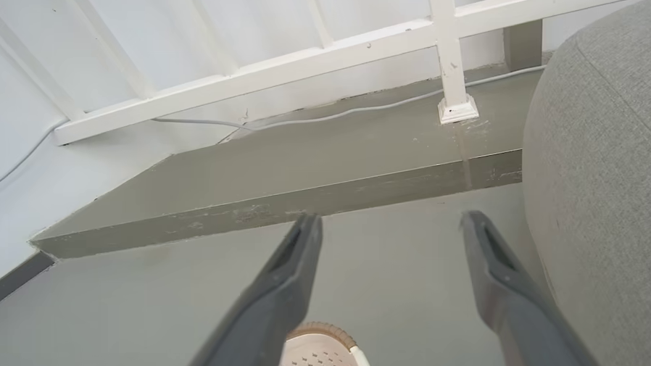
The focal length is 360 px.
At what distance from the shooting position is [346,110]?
834 millimetres

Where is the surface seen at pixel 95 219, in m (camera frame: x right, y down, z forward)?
(-0.512, 0.083, 0.868)

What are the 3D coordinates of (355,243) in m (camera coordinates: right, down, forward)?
(0.054, 0.105, 0.606)

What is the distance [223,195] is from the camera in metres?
0.74

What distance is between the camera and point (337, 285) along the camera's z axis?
21.98 inches

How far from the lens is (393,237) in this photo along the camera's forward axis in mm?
583

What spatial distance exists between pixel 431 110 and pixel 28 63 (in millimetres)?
778

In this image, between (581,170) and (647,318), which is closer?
(647,318)

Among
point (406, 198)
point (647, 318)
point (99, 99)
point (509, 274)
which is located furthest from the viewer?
point (99, 99)

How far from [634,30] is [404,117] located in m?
0.50

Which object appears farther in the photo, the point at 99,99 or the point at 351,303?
the point at 99,99

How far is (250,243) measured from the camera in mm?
714

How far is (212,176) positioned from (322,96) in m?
0.33

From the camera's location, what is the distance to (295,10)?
0.83 m

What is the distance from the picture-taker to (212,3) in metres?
0.85

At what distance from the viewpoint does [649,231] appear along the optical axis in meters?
0.15

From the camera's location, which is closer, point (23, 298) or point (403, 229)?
point (403, 229)

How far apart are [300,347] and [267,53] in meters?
0.73

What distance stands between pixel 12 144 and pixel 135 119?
0.27 metres

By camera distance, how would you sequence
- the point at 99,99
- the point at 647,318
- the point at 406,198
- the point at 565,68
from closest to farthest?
the point at 647,318 → the point at 565,68 → the point at 406,198 → the point at 99,99

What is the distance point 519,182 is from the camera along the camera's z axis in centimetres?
56.0

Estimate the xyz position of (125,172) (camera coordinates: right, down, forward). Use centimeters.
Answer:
(-48.9, -2.4, 95.6)

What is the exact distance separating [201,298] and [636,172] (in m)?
0.66
